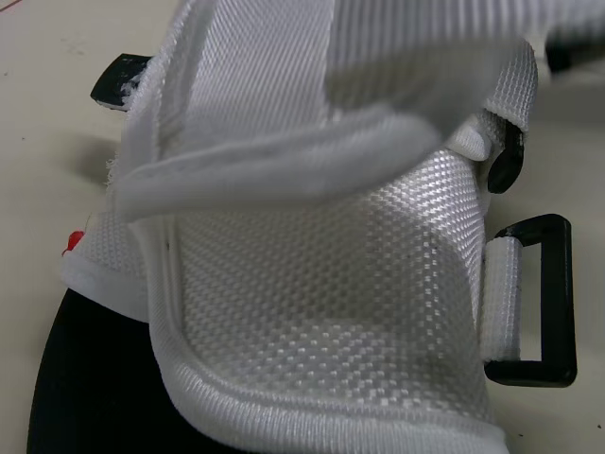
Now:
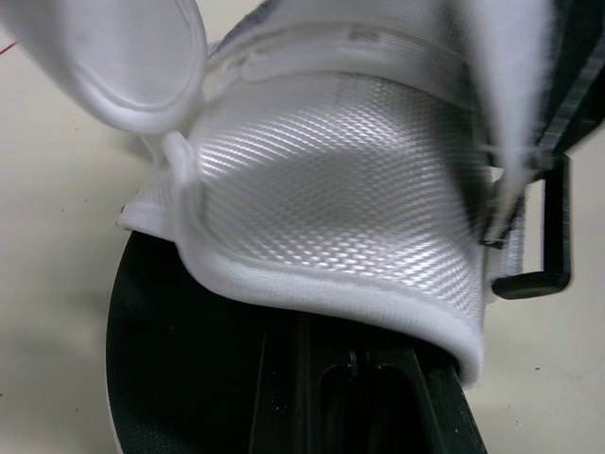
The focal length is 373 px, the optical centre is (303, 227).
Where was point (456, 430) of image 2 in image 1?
on the gripper
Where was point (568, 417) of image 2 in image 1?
out of view
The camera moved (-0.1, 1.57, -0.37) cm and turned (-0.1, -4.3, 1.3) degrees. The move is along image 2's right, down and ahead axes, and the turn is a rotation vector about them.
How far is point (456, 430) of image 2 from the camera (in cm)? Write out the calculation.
In image 1: it moves with the camera, so can't triangulate
Depth ≈ 5.4 cm
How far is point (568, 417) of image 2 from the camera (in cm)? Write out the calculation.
In image 1: out of view, so can't triangulate
Depth ≈ 9.6 cm
